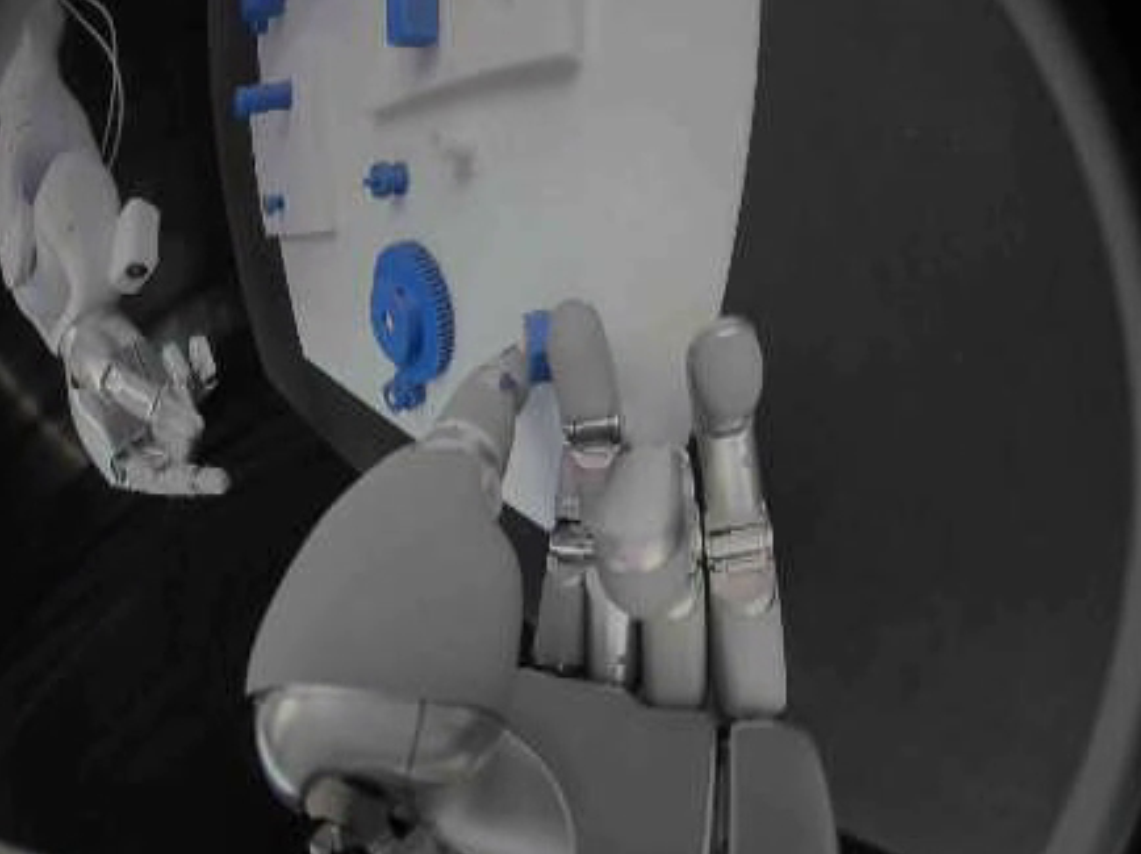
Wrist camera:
Longest visible extent of the blue gear at (414, 321)?
3.0 inches

